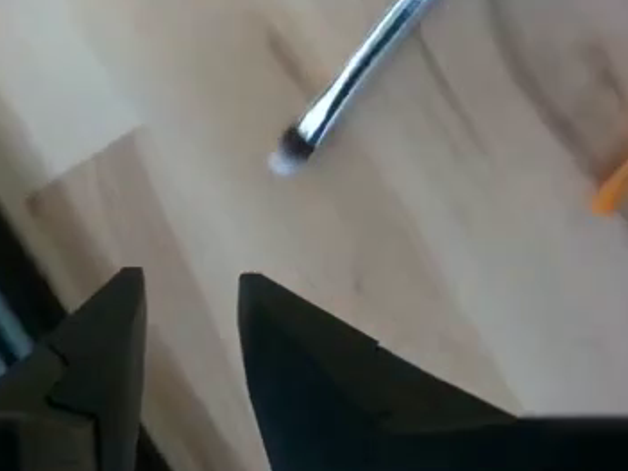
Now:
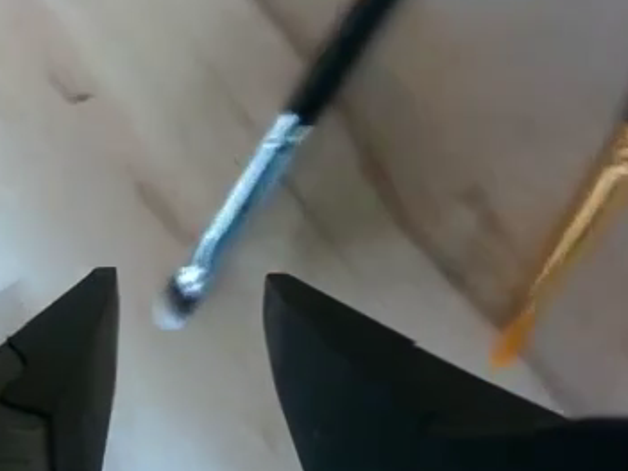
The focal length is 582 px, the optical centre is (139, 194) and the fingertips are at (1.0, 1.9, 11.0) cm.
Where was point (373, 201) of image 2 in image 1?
[495, 59]
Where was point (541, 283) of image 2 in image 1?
out of view
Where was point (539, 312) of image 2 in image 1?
out of view
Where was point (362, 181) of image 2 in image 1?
[488, 39]
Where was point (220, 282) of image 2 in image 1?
[339, 135]
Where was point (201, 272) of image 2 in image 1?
[323, 122]
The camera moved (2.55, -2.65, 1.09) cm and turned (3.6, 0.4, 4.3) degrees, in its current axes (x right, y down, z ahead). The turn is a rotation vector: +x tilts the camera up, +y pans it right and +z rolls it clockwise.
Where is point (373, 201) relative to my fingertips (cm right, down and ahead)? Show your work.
Same point in image 1: (495, 59)
Lens distortion: small
With the camera's turn undone = (495, 59) rotated by (-3.6, -0.4, -4.3) degrees = (475, 72)
Disparity in y = 72 - 201 = -129 px
Pixels from centre = 72 - 194 = -122 px
Depth = (focal length * move down - pixels from centre * move ahead) / disparity = (582 * (-2.65) - (-122) * 1.09) / (-129) = (-1542.3 - (-132.98)) / (-129) = -1409.32 / (-129) = 10.9 cm
Right of the camera = (x - centre x) * depth / focal length = (373 - 139) * 10.9 / 582 = 4.4 cm
Down from the camera = (y - centre y) * depth / focal length = (201 - 194) * 10.9 / 582 = 0.1 cm
Offset = (right, down, depth) - fingertips = (4.4, 0.1, 10.9) - (1.0, 1.9, 11.0) = (3.4, -1.8, -0.1) cm
Between the fingers? maybe
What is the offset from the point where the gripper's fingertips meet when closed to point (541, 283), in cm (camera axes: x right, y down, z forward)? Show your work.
Same point in image 1: out of view, so can't triangulate
Estimated depth ~ 9.9 cm
Right of the camera ~ 7.0 cm
Down from the camera ~ 1.6 cm
Offset = (right, down, depth) - fingertips = (7.0, 1.6, 9.9) - (1.0, 1.9, 11.0) = (6.0, -0.3, -1.1) cm
Between the fingers? no
